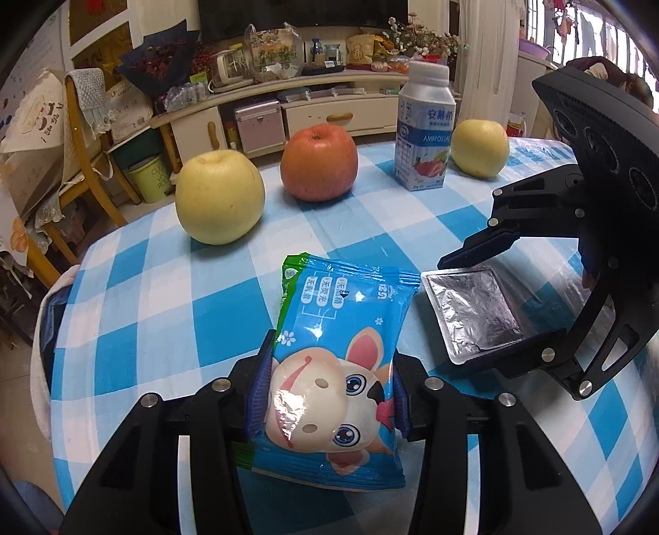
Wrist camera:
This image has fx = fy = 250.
(1) If I'm looking through this camera, how far away is the surface at (165, 202), in centimeters? Return JSON.
Solution: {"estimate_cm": 110.4}
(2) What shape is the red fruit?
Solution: Roughly round
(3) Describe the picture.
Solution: Black grippers reach over a table with a checked tablecloth, one holding a blue packet with a cartoon cow and another a silver foil-topped item, with fruit and a bottle behind them and a cluttered room in the background.
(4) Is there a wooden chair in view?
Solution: Yes, there is a wooden chair on the left.
